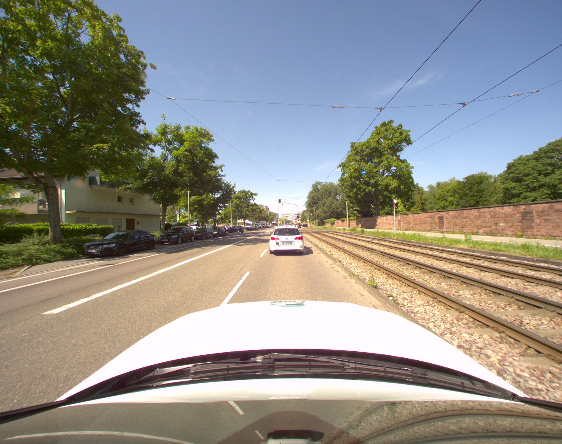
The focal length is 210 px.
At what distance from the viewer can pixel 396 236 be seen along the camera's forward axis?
16561 millimetres

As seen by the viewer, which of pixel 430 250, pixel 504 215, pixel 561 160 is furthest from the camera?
pixel 561 160

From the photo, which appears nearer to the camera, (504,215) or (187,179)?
(504,215)

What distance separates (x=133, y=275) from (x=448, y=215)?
22.9 metres

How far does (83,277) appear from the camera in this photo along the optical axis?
6688 millimetres

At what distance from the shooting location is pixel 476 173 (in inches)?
2753

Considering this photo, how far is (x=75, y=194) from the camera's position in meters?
20.9

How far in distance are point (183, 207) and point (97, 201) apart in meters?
11.1

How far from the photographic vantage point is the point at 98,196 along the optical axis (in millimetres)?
23097

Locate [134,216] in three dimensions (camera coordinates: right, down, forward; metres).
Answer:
(-19.65, -0.60, 27.55)

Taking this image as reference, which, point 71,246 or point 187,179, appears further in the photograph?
point 187,179

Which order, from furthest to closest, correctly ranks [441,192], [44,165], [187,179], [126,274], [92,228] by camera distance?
[441,192], [187,179], [92,228], [44,165], [126,274]

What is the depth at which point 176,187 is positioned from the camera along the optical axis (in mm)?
23516

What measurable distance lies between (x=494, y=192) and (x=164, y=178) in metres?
89.0

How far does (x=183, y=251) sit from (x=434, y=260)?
42.7ft

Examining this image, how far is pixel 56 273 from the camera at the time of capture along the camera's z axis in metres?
7.76

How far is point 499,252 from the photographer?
8391 millimetres

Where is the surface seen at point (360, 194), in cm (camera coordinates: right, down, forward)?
(1141, -388, 3184)

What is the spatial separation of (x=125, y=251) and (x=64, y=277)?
626 centimetres

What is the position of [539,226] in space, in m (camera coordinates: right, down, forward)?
(14.46, 0.33, 11.92)

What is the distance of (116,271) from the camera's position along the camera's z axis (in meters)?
7.20

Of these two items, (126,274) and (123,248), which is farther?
(123,248)

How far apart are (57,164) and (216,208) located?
78.9 ft
